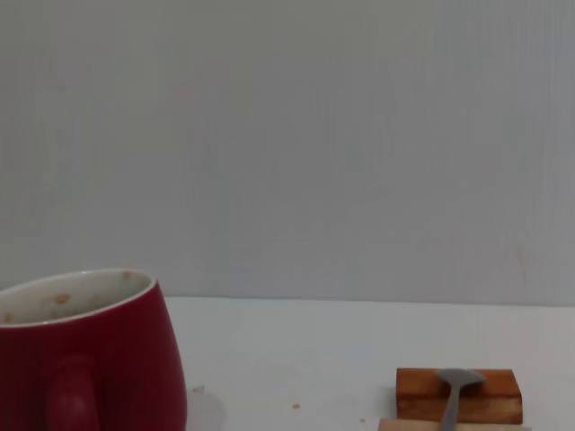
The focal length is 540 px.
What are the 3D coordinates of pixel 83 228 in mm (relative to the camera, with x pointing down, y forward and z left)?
(11, 532, 204)

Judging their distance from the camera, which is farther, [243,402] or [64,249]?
[64,249]

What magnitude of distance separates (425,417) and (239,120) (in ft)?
0.892

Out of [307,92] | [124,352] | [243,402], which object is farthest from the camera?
[307,92]

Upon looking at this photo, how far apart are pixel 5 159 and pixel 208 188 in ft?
0.714

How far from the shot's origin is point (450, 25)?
0.381 metres

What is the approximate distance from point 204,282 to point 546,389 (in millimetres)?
303

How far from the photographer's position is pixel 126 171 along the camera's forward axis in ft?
1.630

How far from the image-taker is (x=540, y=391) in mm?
300

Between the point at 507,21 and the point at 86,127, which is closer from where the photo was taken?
the point at 507,21

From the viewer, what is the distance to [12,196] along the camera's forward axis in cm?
54.7

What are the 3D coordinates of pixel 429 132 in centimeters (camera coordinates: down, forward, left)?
(-6.3, 40.5, -10.1)

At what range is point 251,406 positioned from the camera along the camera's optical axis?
31.0 centimetres

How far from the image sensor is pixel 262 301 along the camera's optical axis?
484 millimetres

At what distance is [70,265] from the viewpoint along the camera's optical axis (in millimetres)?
550

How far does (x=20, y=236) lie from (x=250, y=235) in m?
0.255

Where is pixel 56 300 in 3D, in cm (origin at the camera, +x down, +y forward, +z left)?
(4.3, 28.3, 12.2)

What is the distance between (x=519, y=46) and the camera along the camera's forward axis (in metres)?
0.372

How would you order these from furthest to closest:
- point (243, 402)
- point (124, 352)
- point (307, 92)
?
point (307, 92) → point (243, 402) → point (124, 352)

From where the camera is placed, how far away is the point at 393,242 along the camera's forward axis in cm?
43.7

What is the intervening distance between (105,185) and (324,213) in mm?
211

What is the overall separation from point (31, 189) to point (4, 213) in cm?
4.9
